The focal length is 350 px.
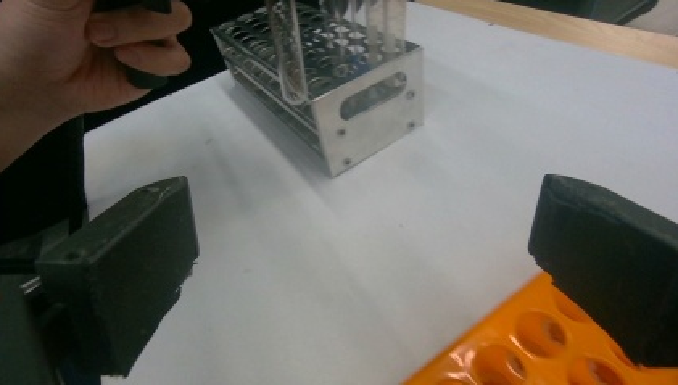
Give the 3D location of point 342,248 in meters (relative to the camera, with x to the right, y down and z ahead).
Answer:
(0.002, 0.039, 0.244)

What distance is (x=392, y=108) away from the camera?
11.32 inches

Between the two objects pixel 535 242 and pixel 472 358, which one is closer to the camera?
pixel 535 242

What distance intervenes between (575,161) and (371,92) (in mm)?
160

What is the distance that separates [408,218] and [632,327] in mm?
185

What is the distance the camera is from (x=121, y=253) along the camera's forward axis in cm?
6.4

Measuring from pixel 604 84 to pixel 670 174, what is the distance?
114 mm

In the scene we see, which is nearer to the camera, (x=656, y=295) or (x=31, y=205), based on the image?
(x=656, y=295)

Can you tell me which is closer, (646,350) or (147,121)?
(646,350)

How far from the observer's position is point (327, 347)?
0.653 feet

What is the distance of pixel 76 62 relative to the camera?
21.2 cm

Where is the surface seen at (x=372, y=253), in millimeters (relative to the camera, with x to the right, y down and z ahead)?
(23, 41, 237)

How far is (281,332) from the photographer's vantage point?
21.0cm

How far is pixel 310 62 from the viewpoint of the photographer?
0.933 ft

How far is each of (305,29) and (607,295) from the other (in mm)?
333

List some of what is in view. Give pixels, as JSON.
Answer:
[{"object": "tube", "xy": [287, 53]}]

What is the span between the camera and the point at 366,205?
267 mm

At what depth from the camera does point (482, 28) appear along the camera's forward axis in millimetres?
428
